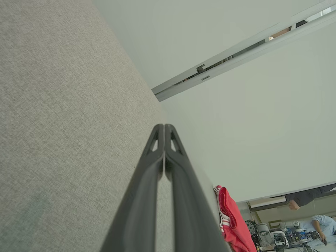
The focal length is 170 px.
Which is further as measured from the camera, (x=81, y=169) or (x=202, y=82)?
(x=202, y=82)

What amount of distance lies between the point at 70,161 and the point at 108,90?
0.14 m

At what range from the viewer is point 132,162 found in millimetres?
266

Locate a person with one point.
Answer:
(328, 229)

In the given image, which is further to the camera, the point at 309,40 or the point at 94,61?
the point at 309,40

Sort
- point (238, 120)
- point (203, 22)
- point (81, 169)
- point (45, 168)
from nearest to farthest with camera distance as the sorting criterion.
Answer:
point (45, 168)
point (81, 169)
point (203, 22)
point (238, 120)

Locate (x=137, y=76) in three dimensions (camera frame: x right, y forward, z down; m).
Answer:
(-0.073, 0.411, -0.123)

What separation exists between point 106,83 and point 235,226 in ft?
1.83

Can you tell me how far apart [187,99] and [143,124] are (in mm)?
506

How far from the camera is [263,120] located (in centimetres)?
83.2

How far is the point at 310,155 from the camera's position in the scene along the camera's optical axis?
0.93 m

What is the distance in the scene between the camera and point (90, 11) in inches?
12.81

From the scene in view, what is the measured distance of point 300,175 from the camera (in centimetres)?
102.0

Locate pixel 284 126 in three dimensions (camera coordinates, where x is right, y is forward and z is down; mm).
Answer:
(558, 844, 3)

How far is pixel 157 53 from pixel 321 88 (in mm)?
703

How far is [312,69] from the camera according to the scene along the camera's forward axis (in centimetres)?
68.3

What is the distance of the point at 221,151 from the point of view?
0.97 metres

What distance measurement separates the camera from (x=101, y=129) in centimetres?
23.2
